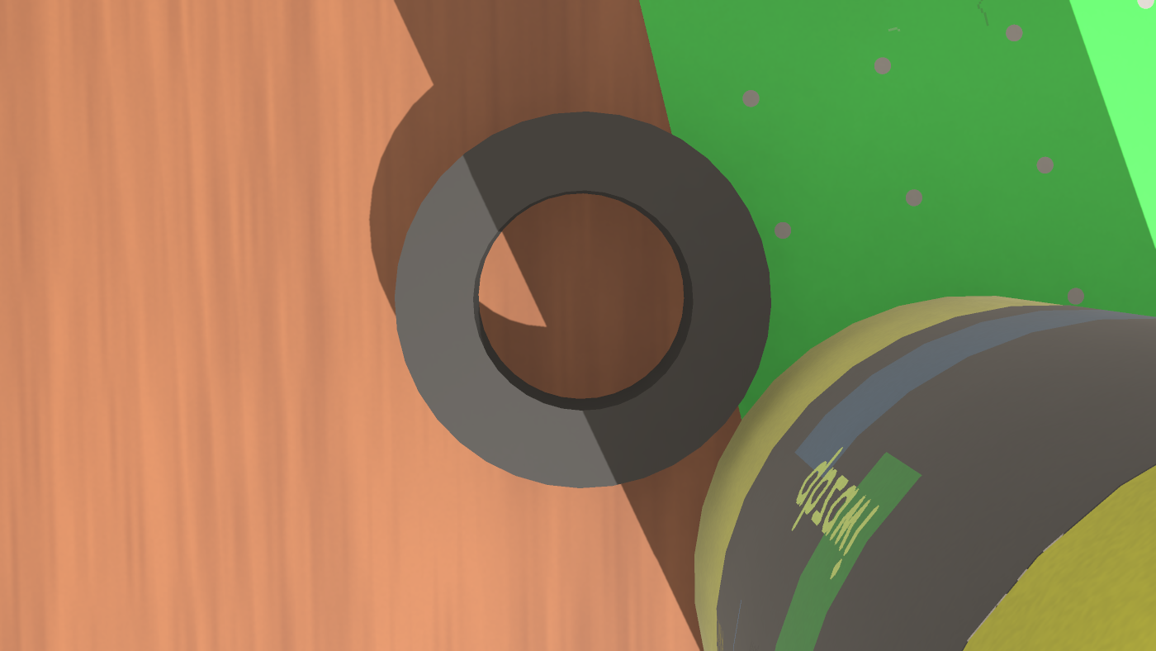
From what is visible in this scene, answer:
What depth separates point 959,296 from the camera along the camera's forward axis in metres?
0.28

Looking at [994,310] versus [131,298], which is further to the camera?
[131,298]

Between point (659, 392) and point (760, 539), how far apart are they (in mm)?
48

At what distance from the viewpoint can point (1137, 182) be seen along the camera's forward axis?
0.28 metres

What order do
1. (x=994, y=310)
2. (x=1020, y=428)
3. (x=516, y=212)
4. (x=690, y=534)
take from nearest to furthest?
(x=1020, y=428), (x=994, y=310), (x=516, y=212), (x=690, y=534)

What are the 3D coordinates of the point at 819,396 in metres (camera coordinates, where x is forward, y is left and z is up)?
(0.242, -0.032, -0.009)

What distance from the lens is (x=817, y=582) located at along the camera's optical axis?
0.587 ft

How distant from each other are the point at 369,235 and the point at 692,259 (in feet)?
0.17

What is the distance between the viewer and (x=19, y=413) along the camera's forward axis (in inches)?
11.10

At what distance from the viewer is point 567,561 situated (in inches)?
11.19

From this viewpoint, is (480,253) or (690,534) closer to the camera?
(480,253)

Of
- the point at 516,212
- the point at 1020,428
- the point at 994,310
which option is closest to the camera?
the point at 1020,428

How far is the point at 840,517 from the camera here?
0.18 metres

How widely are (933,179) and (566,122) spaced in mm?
61

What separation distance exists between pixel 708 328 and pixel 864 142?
43 mm

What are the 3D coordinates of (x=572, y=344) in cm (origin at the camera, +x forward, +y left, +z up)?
(28.2, 0.1, -0.3)

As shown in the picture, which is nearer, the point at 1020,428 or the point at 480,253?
the point at 1020,428

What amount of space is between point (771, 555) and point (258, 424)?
0.10 m

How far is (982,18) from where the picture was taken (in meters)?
0.28

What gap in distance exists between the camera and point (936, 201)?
28.2cm

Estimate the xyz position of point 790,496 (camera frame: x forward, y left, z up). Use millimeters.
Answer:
(214, -25, -20)

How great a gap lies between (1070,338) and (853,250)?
0.305 ft

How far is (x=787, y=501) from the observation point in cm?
21.5
